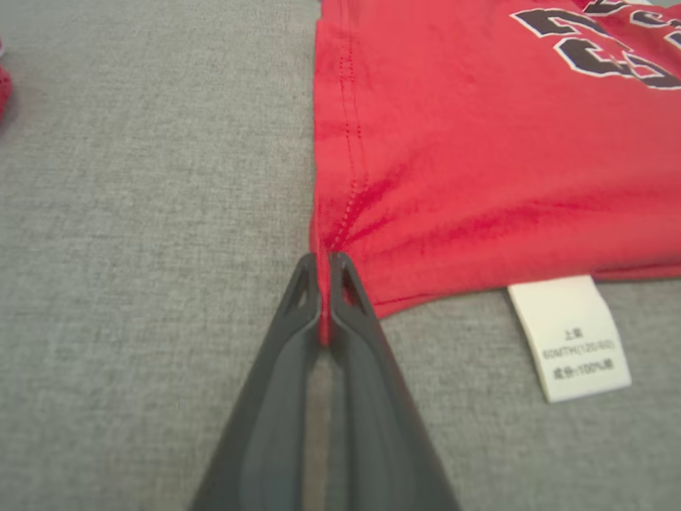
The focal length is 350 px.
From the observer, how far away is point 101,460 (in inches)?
2.82

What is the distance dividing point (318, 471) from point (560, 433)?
61mm

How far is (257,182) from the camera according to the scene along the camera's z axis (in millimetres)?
117

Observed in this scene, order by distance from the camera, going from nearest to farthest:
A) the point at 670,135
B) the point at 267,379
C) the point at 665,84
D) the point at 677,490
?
the point at 267,379
the point at 677,490
the point at 670,135
the point at 665,84

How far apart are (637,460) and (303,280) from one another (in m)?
0.095

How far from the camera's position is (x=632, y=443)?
90mm

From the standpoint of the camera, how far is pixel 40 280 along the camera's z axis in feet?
0.291

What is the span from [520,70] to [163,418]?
21.2cm

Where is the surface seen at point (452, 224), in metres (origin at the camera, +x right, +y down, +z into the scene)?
(0.036, -0.010, 0.114)

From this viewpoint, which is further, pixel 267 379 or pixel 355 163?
pixel 355 163

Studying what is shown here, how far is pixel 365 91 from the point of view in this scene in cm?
15.4

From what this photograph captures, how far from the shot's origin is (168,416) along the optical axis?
0.078 m

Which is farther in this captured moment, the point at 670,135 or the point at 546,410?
the point at 670,135

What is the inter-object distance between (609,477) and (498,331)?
0.135 ft

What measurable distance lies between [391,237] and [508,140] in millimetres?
74

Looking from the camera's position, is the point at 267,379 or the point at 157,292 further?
the point at 157,292

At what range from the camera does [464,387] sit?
91mm

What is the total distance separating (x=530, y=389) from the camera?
0.307ft

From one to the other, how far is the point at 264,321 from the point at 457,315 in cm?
5.4

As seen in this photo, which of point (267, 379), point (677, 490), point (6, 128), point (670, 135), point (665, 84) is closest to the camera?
point (267, 379)

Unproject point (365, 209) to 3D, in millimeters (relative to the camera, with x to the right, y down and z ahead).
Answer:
(8, -15, 115)

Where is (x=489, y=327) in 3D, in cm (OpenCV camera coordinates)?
(4.2, 2.0, 10.0)

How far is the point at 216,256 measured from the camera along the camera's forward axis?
3.94 inches
